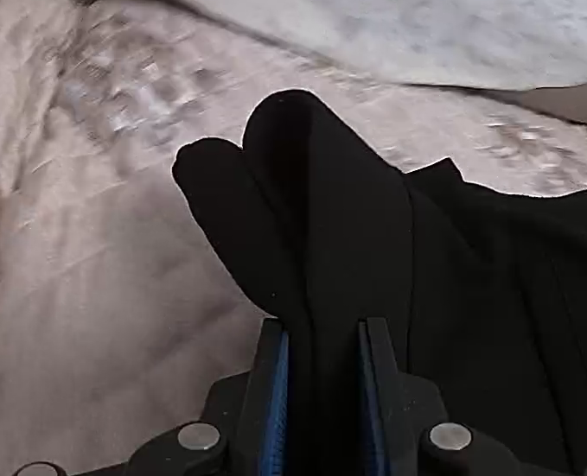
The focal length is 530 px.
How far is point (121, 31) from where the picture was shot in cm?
35.1

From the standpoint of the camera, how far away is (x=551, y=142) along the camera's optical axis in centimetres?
44.1

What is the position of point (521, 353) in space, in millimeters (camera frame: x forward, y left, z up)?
(177, -82, -43)

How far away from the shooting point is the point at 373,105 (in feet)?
1.226

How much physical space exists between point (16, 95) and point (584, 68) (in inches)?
18.50

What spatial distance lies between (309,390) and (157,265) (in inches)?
5.47

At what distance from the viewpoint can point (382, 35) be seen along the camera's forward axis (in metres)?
0.388

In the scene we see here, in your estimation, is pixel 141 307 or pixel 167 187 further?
pixel 167 187

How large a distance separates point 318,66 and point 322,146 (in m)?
0.246

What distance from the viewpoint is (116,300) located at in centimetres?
21.9

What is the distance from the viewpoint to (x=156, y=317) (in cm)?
21.9

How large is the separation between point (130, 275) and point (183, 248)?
29 millimetres

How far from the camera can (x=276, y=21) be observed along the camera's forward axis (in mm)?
375

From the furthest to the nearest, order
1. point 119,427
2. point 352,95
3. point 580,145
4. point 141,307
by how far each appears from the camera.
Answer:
point 580,145, point 352,95, point 141,307, point 119,427

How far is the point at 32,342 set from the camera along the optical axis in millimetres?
198

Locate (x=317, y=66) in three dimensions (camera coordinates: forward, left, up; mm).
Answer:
(386, -18, 128)

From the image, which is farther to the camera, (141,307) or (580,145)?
(580,145)

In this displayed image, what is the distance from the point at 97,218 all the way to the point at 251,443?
0.189m

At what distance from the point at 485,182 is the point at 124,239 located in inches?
9.63

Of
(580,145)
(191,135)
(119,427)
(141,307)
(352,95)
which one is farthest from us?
(580,145)

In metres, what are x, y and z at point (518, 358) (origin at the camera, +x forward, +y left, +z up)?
(0.176, -0.080, -0.044)

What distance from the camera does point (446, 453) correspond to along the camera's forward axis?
75 millimetres

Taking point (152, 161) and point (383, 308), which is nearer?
point (383, 308)
